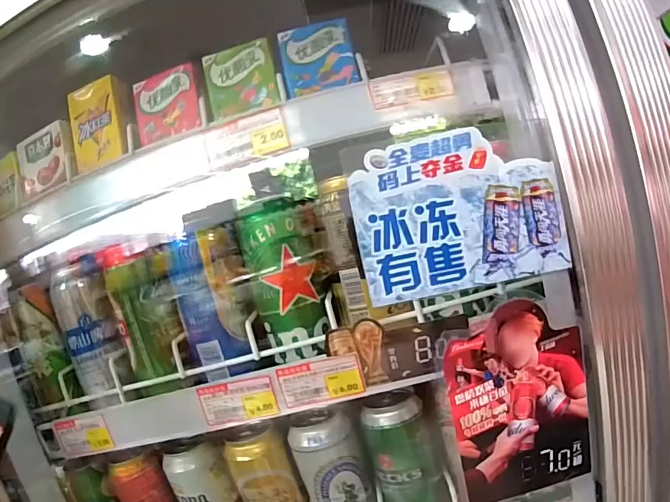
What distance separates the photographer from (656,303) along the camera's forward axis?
0.265 metres

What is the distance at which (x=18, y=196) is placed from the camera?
41.5 cm

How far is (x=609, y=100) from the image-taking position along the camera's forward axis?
26.4cm

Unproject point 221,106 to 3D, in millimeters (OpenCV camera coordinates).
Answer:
(-105, -133, 408)

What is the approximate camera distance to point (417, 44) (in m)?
2.092

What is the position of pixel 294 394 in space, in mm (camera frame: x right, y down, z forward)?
(-35, 118, 379)

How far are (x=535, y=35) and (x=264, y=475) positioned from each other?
43.7cm

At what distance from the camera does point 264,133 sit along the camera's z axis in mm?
376

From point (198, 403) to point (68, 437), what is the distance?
15.8 centimetres

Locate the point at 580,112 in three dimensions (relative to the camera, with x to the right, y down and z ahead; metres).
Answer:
(0.154, -0.095, 0.267)

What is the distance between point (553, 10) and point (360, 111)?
0.170 meters

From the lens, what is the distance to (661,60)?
256 millimetres

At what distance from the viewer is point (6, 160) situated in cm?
41.8

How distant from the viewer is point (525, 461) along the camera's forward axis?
0.909ft

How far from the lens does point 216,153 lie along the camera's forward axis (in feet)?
1.250

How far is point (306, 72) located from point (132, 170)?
178 mm
